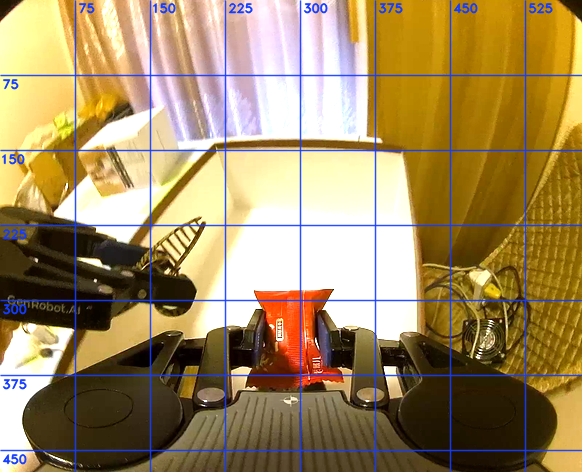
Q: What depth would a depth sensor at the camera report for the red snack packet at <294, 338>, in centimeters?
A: roughly 12.8 cm
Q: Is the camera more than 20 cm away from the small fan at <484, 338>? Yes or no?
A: yes
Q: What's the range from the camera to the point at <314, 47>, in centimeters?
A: roughly 103.5 cm
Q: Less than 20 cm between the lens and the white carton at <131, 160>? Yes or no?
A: no
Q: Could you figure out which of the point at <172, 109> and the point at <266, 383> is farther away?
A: the point at <172, 109>
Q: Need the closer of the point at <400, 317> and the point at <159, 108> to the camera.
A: the point at <400, 317>
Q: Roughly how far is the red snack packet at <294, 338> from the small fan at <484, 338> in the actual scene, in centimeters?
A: roughly 59.3 cm
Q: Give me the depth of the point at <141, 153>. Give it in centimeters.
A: roughly 44.5 cm
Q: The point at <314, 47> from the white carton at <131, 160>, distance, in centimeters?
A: roughly 108.0 cm
